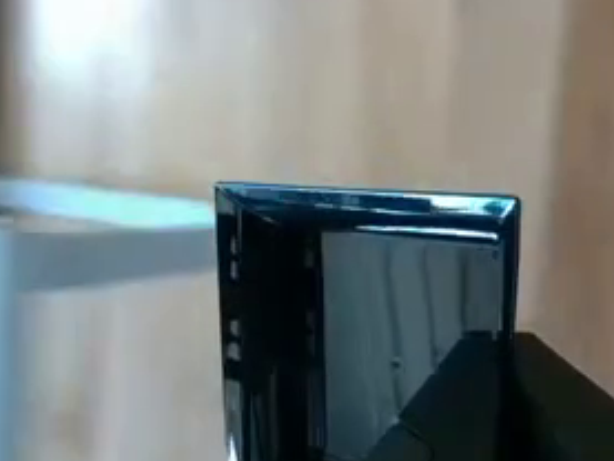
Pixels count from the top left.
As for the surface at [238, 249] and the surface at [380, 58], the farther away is the surface at [380, 58].
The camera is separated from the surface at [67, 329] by 40.5 cm.
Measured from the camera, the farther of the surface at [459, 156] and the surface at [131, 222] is the surface at [131, 222].
